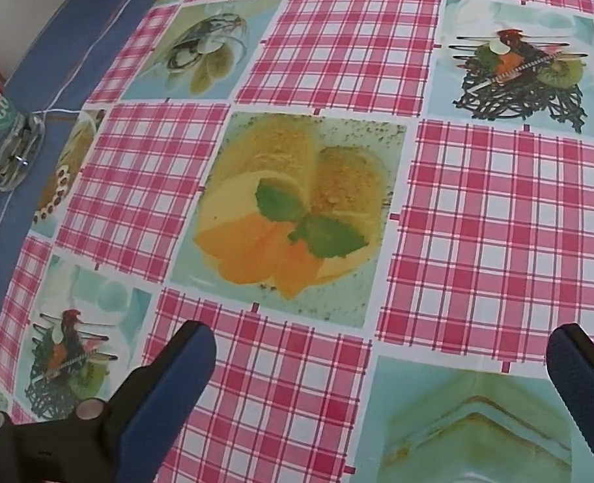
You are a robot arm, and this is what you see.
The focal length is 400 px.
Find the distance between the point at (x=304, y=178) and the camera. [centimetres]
Approx. 22.0 cm

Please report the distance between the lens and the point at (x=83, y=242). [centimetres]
Approx. 25.8 cm

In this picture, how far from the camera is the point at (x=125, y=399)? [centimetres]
Approx. 7.6 cm

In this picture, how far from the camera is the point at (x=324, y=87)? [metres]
Approx. 0.239 m

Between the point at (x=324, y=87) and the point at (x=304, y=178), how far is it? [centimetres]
Approx. 6.6 cm

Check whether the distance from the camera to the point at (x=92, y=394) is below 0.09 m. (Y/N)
N

